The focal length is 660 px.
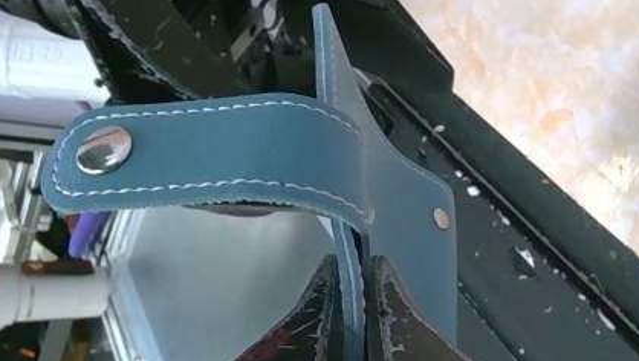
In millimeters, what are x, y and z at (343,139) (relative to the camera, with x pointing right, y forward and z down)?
(5, 126, -8)

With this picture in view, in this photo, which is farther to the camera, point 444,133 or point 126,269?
point 126,269

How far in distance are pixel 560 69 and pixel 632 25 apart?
0.05 meters

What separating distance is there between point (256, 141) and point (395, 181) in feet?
0.16

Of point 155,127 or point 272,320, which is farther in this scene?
point 272,320

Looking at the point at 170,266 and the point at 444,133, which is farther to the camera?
the point at 170,266

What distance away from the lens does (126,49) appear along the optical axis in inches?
7.47

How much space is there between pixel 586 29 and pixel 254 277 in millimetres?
414

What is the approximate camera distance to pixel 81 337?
3297 millimetres

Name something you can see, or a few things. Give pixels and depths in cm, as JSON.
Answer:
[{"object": "card holder", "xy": [404, 233], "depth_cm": 15.4}]

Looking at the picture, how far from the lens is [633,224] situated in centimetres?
35.1

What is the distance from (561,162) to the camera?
39.2 cm

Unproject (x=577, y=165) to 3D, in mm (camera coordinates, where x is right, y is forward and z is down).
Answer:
(154, 384, -9)

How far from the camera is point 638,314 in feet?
1.15

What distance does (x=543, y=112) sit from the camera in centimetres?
40.5

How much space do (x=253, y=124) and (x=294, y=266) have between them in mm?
507

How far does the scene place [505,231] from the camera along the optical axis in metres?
0.42

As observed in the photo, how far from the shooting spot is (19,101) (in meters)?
0.77
